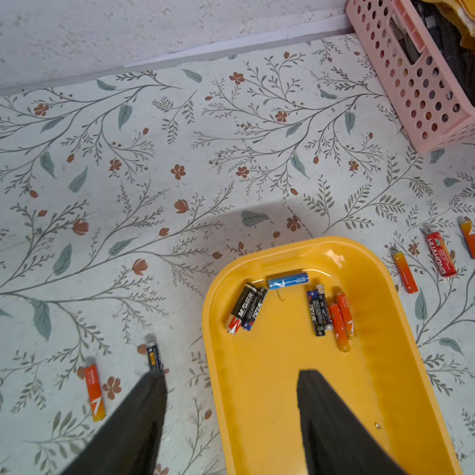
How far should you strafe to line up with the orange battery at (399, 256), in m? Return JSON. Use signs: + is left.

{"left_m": -0.172}

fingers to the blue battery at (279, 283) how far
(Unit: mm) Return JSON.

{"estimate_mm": 180}

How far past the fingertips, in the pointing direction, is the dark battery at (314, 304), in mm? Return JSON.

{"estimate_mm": 146}

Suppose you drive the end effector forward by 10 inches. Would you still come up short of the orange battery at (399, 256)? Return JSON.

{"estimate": false}

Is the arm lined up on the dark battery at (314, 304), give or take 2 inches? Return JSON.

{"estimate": false}

